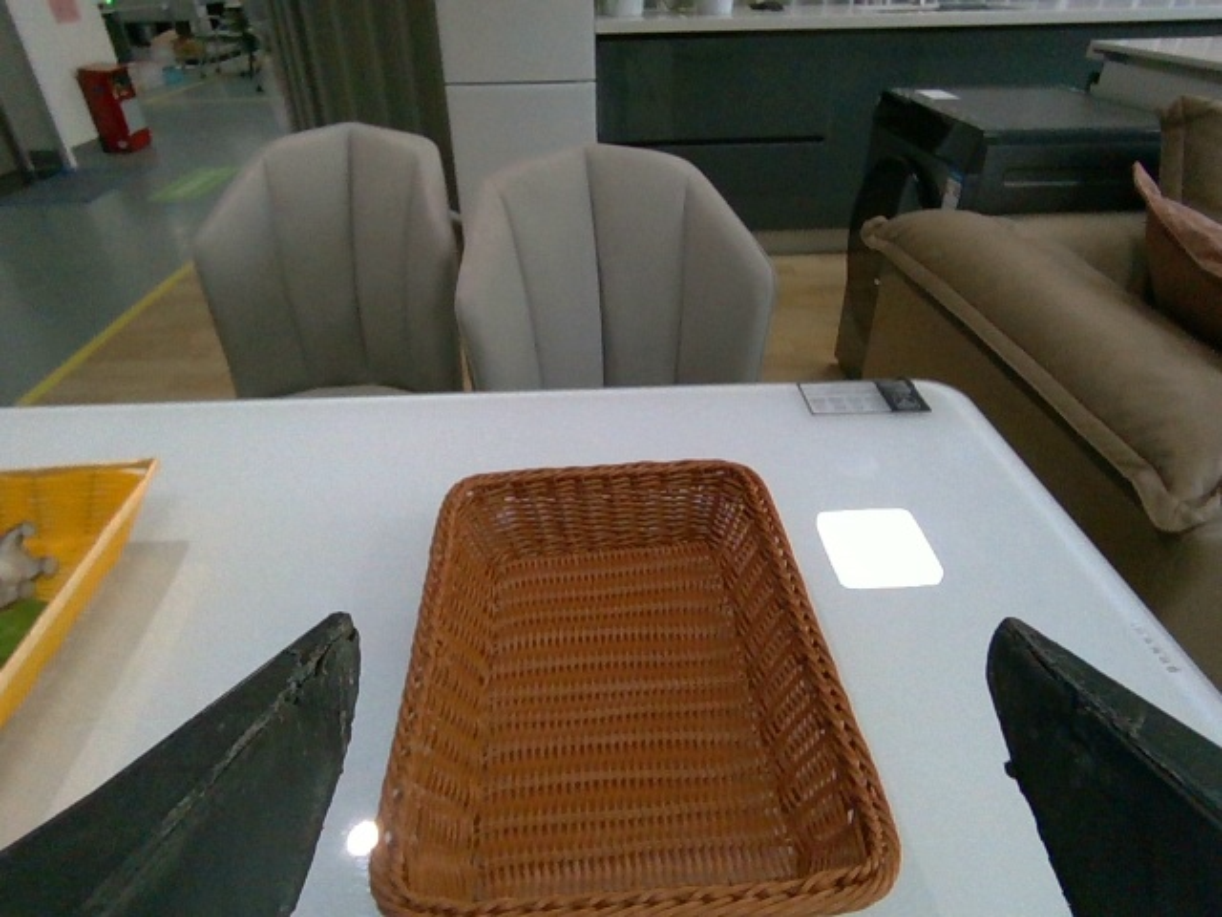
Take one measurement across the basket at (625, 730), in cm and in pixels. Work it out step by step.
Actual size ≈ 24.3 cm
Opposite edges: (406, 689), (841, 687)
Size in the image = √((841 − 406)² + (689 − 687)²) = 435 px
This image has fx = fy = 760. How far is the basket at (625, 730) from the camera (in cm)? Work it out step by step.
Distance from the camera = focal length × actual size ÷ size in the image = 760 × 24.3 ÷ 435 = 42.5 cm
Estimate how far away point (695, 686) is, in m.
0.497
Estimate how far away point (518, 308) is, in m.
1.060
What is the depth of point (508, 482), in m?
0.594
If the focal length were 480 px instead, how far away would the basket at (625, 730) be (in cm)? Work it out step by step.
Distance from the camera = focal length × actual size ÷ size in the image = 480 × 24.3 ÷ 435 = 26.8 cm
